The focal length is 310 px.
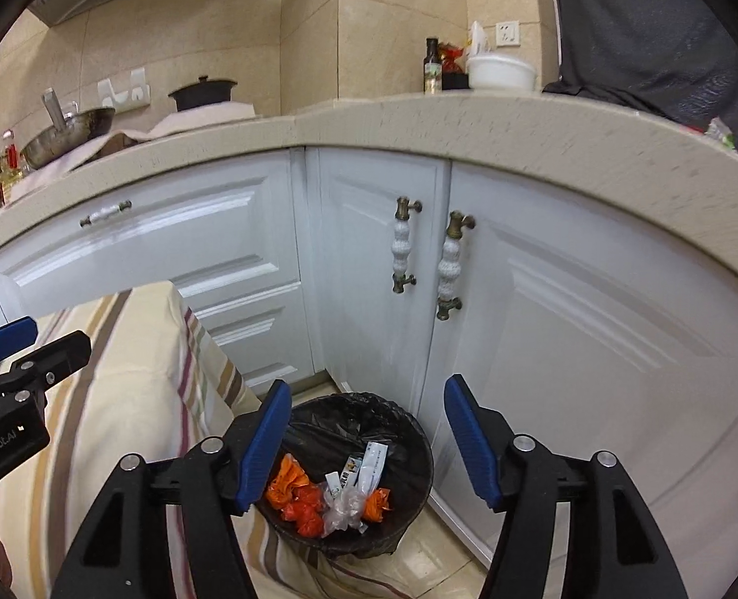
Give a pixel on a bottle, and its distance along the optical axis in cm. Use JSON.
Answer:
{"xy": [432, 66], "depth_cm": 56.4}

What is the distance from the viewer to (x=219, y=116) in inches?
21.53

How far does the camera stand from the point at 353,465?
44.0 centimetres

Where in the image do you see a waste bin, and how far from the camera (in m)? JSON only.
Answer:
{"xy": [363, 476], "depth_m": 0.430}

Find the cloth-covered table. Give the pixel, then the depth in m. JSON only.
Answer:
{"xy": [136, 402], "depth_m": 0.195}

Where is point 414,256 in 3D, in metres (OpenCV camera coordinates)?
(0.055, -0.052, 0.361)

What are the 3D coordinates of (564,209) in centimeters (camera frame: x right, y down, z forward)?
(14.6, -6.9, 18.6)

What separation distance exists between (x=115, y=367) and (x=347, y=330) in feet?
1.54

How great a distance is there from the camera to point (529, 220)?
0.22 meters

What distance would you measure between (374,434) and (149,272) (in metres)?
0.54

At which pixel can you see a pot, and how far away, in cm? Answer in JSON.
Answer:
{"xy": [205, 94], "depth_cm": 56.6}

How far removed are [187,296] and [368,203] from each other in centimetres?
43.8

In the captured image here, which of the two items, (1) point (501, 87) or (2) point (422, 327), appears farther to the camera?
(1) point (501, 87)

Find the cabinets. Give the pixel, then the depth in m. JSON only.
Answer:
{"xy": [378, 284], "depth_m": 0.466}

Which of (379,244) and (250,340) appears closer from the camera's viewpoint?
(379,244)

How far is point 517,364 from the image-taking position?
0.888ft

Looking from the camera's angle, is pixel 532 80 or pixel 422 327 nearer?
pixel 422 327

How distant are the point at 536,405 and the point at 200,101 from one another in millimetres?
920

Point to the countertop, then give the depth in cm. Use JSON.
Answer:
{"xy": [462, 126], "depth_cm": 21.1}

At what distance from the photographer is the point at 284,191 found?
593 millimetres

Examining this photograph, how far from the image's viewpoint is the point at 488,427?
0.261 ft

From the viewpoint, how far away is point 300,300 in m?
0.74

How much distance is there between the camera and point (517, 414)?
0.28 metres
